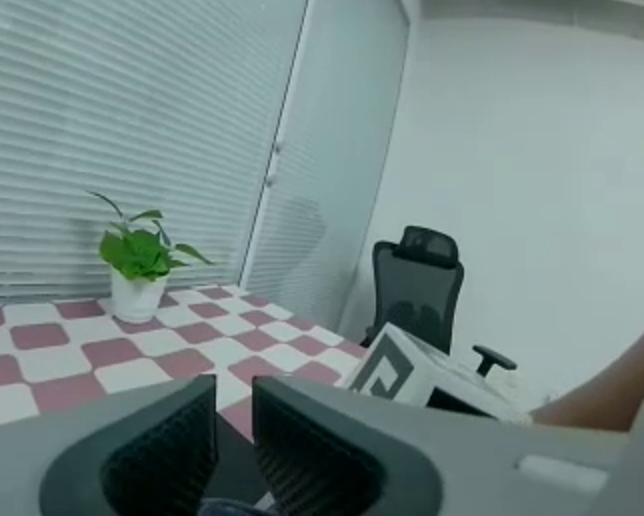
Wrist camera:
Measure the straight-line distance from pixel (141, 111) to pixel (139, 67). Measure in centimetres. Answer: 8.9 cm
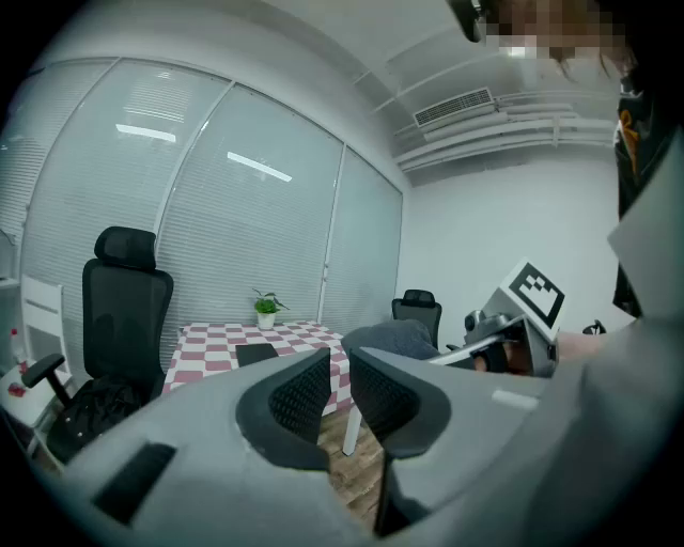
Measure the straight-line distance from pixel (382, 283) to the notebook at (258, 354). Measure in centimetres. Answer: 148.3 cm
